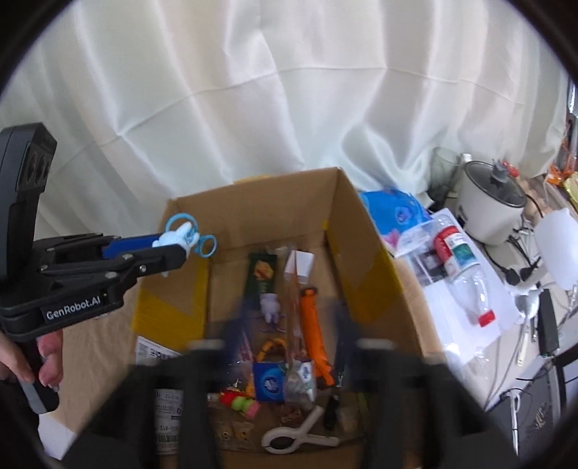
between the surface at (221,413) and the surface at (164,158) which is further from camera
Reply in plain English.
When the surface at (221,413) and the surface at (164,158) are compared by camera distance, the farther is the surface at (164,158).
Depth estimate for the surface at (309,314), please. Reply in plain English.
The distance from the camera to the surface at (309,314) is 29.7 cm.
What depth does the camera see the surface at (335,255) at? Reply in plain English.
The surface at (335,255) sits 31.6 cm from the camera.
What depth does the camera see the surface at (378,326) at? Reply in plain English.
From the viewpoint of this photo, the surface at (378,326) is 19.4 cm away.
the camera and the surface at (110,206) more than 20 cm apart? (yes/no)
Yes
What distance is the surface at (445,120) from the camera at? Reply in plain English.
The surface at (445,120) is at a depth of 27.4 cm.
